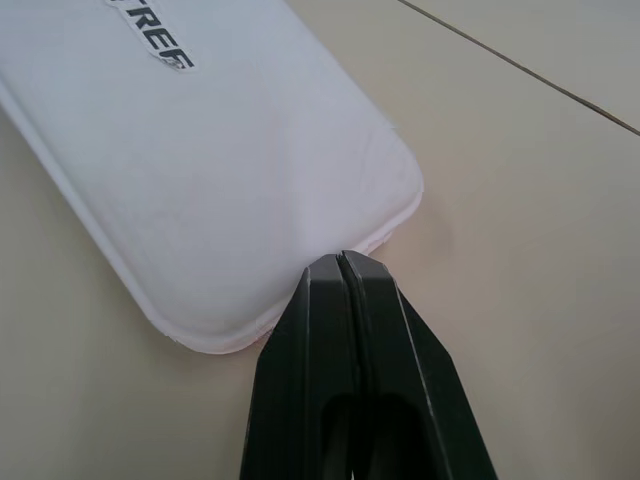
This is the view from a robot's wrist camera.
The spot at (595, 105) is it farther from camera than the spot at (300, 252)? Yes
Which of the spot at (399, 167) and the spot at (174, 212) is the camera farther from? The spot at (399, 167)
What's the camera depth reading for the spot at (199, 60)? ~4.5 in
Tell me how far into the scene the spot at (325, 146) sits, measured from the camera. ~4.4 in
